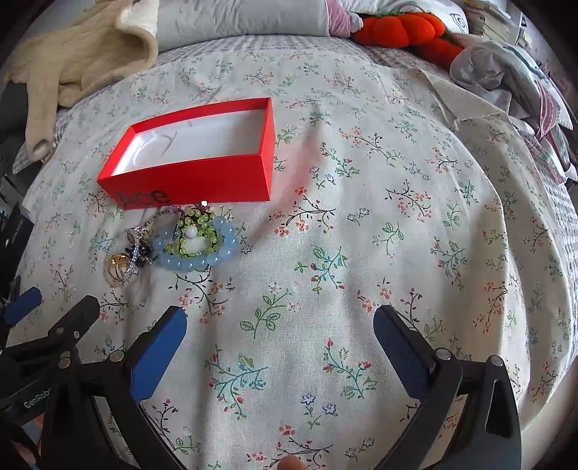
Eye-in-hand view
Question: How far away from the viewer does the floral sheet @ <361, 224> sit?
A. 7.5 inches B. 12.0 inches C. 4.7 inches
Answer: A. 7.5 inches

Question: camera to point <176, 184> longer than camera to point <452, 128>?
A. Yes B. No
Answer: B. No

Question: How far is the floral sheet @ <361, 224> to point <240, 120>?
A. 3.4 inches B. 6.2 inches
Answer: B. 6.2 inches

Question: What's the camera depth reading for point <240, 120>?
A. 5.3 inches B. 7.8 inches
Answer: B. 7.8 inches

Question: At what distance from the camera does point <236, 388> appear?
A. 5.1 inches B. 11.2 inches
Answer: A. 5.1 inches

